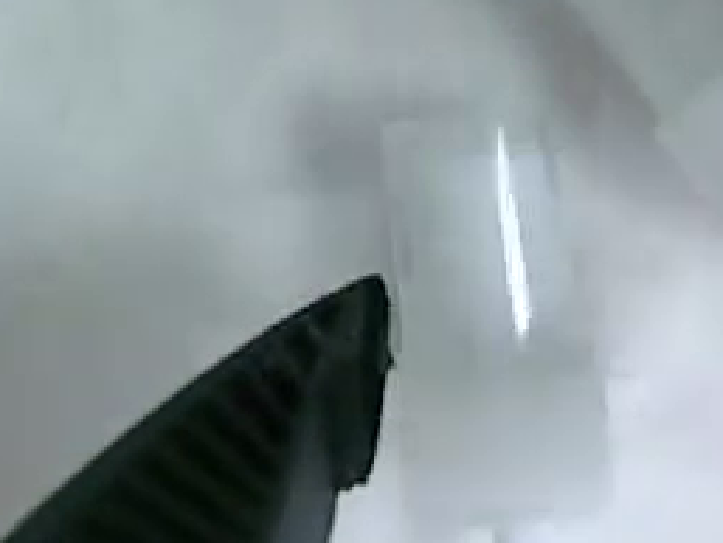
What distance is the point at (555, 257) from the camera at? 5.9 inches
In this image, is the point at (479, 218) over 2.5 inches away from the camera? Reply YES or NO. YES
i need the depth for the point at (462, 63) 5.9 inches
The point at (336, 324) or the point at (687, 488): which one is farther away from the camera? the point at (687, 488)
